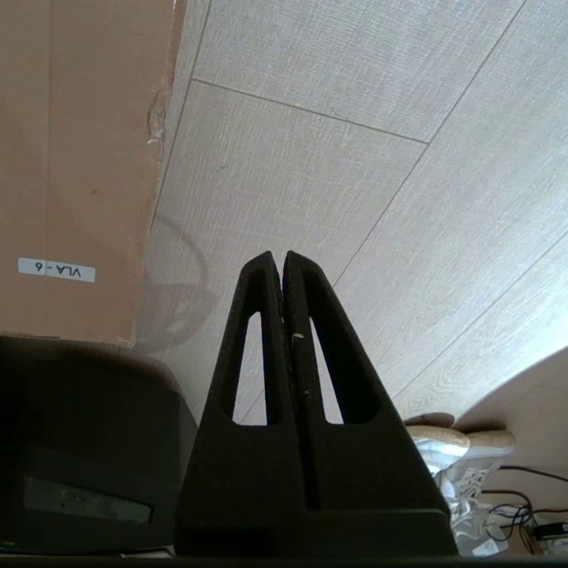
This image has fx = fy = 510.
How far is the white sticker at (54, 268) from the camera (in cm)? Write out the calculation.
Actual size ~ 4.1 cm
Edge pixels: (18, 264), (95, 274)
Apparent size = sqrt((95 - 18)**2 + (274 - 264)**2) = 78 px
Distance = focal length * actual size / apparent size = 510 * 4.1 / 78 = 26.8 cm
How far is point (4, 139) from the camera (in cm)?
22.7
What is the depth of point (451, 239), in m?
0.51
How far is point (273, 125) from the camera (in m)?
0.40
